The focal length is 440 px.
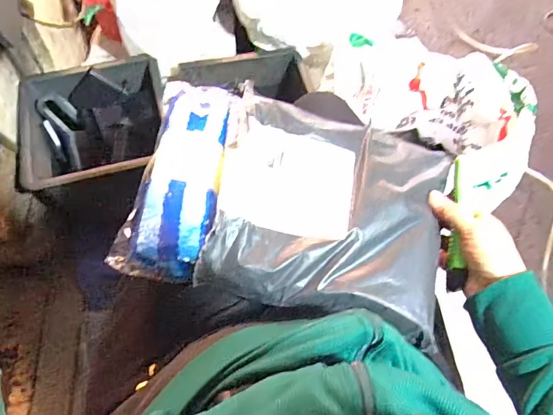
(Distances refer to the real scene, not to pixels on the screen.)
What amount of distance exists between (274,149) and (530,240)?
1.07 metres

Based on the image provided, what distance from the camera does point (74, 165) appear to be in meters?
0.79

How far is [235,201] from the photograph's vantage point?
16.69 inches

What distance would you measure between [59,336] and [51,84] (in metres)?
0.49

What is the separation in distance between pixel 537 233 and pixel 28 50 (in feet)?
4.20

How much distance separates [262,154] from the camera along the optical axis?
444mm

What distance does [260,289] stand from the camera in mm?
402

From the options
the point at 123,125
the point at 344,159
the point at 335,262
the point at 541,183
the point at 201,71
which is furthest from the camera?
the point at 541,183

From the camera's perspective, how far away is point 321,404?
0.27 metres

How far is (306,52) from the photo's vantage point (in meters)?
0.93

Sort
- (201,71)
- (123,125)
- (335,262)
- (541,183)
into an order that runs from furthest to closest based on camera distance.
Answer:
1. (541,183)
2. (201,71)
3. (123,125)
4. (335,262)

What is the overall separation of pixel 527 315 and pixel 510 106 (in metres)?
0.53

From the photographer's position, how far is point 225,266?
0.40 meters

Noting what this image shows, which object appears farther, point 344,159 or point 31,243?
point 31,243

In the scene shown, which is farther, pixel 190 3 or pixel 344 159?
pixel 190 3

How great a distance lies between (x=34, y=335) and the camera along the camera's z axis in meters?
0.83

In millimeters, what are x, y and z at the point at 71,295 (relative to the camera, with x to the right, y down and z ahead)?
(-415, 179, 884)

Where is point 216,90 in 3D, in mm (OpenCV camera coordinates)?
(-64, -124, 466)

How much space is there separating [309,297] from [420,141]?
81.7cm

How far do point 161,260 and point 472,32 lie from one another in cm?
163.9

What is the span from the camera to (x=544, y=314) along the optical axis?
0.39 meters

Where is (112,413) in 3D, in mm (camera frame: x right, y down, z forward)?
(-139, 175, 370)

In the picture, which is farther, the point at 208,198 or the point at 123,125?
the point at 123,125
